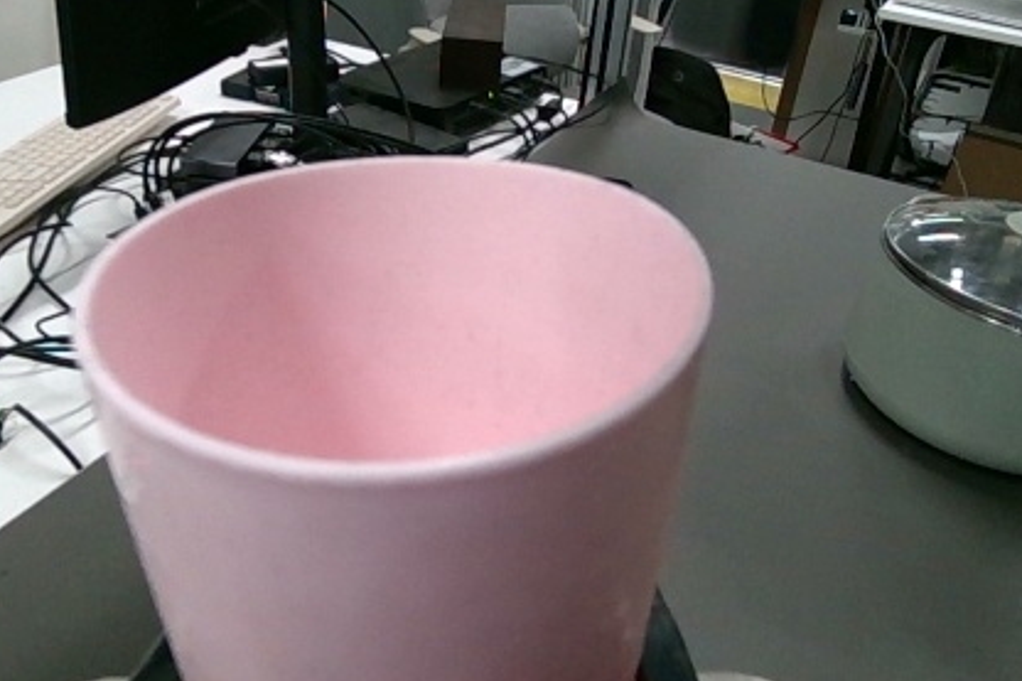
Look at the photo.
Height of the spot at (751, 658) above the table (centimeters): 0.0
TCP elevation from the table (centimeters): 33.8
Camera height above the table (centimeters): 47.9
